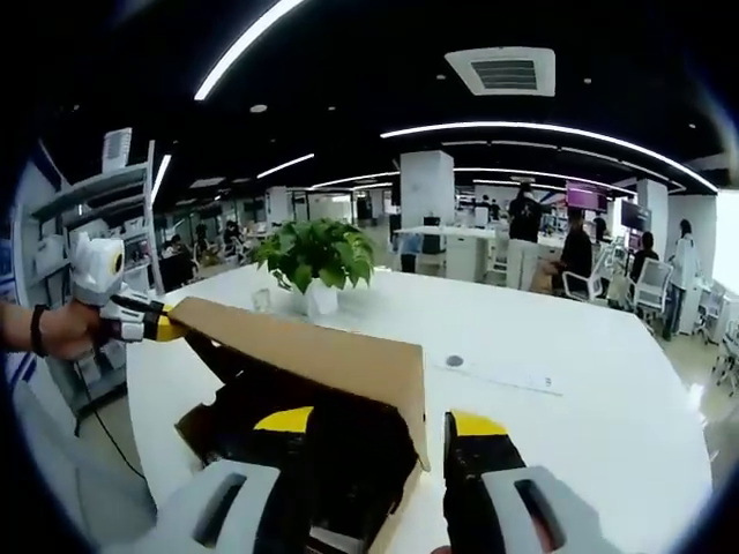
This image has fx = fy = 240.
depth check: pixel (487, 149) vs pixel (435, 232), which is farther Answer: Pixel (487, 149).
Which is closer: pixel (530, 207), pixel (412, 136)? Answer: Pixel (530, 207).
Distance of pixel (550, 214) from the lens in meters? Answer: 4.4 meters.
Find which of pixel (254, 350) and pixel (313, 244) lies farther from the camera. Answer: Pixel (313, 244).
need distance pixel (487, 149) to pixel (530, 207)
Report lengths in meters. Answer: 3.5 meters.
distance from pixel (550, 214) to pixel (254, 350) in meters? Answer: 6.1 meters.
